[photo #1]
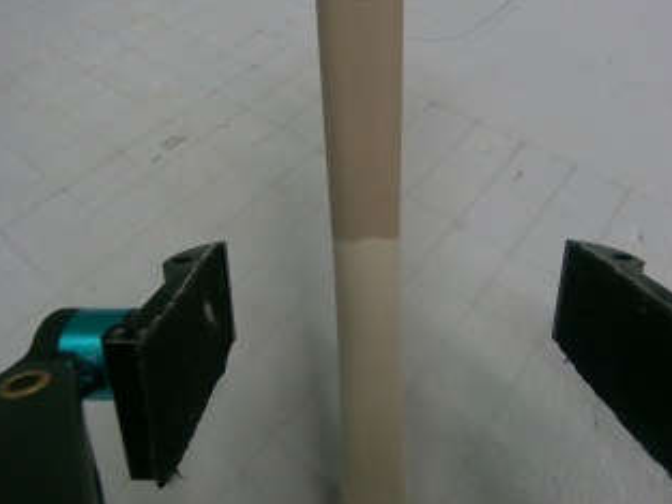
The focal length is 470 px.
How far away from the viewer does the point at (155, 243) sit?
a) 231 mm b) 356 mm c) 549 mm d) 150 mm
d) 150 mm
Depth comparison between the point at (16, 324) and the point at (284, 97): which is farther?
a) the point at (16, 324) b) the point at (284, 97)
b) the point at (284, 97)
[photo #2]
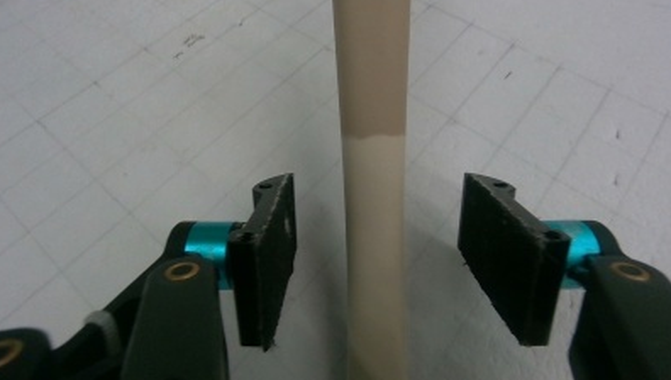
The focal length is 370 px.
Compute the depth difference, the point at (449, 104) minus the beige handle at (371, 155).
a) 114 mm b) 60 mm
b) 60 mm
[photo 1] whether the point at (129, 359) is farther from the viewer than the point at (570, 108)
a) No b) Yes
a) No
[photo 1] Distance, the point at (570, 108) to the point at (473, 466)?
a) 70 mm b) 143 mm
b) 143 mm
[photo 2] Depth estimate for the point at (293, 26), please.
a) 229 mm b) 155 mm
b) 155 mm
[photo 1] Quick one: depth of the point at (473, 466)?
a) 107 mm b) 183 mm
a) 107 mm
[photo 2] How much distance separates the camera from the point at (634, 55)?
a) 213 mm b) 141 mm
b) 141 mm
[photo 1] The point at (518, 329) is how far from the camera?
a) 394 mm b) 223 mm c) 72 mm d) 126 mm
d) 126 mm
